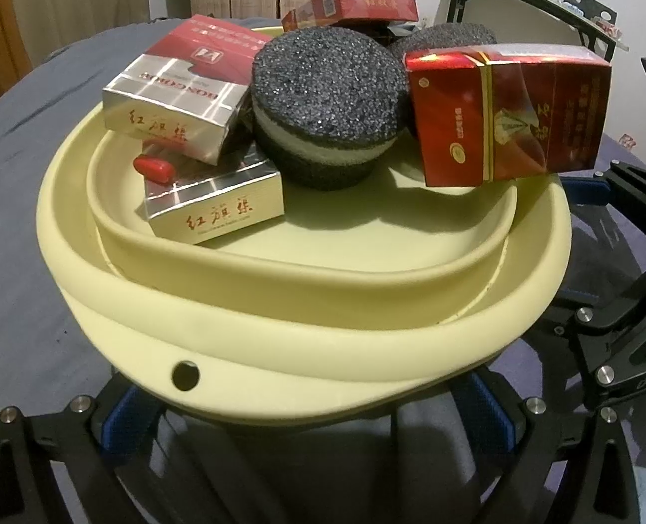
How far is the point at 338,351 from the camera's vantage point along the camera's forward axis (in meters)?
0.067

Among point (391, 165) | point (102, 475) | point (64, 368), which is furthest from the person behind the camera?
point (391, 165)

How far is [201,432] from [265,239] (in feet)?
0.277

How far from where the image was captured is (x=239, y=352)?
0.218 ft

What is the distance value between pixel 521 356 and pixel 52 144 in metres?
0.357

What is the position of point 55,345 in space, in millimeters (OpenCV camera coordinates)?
(-118, 39, 94)

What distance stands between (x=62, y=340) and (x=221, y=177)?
0.104 m

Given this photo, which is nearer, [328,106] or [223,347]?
[223,347]

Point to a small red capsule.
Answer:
[155, 170]

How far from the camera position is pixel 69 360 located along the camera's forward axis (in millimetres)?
93

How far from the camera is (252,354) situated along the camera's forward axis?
0.218 ft

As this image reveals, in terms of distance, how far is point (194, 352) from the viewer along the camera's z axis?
0.220ft

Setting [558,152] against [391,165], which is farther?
[391,165]

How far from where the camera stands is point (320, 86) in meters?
0.110

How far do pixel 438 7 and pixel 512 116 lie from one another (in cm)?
210.5

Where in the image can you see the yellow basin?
(312, 323)

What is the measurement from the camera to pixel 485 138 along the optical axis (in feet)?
0.358

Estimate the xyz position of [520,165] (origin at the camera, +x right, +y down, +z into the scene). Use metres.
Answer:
(0.089, -0.042, 0.112)

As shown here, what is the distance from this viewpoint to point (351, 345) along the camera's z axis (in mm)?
67
